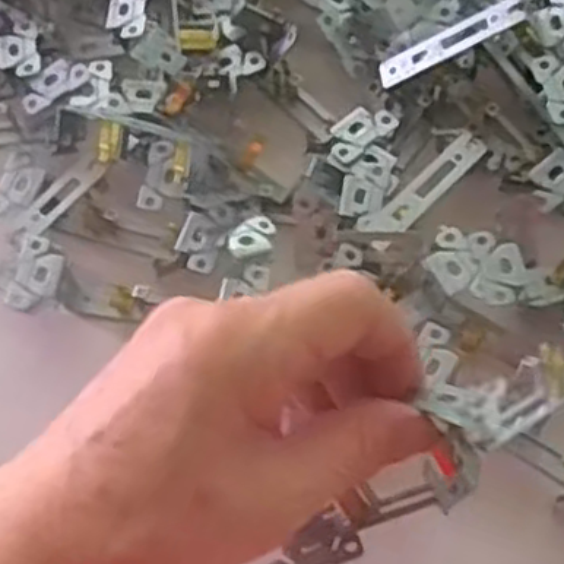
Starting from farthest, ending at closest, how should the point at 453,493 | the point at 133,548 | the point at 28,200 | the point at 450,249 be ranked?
the point at 28,200, the point at 450,249, the point at 453,493, the point at 133,548

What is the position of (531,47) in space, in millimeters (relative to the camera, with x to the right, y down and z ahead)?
(108, -101, 411)

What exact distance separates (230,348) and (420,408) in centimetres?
7.4

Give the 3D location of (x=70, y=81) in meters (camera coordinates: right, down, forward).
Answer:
(-0.096, -0.092, 0.452)

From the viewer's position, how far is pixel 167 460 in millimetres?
250

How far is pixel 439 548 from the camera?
360 millimetres

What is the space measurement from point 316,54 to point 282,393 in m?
0.242

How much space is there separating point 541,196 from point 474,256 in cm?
5.1

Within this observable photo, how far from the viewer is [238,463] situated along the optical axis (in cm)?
25.6

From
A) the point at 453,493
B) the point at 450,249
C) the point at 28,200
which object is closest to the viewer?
the point at 453,493

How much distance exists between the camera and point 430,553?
0.360 m

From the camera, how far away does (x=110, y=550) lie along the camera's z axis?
24.7 centimetres

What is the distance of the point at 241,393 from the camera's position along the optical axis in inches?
10.04

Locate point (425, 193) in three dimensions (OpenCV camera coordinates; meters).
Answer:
(0.061, -0.037, 0.404)

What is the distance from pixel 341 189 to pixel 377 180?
1.7cm

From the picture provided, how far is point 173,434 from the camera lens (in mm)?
252

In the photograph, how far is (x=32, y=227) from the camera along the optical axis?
421mm

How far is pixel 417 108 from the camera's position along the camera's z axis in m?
0.445

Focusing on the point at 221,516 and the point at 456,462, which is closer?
the point at 221,516

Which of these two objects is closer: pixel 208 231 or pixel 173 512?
pixel 173 512

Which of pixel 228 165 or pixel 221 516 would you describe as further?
pixel 228 165

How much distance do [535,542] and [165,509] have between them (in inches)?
6.87

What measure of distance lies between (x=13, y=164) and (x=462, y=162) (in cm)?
19.7
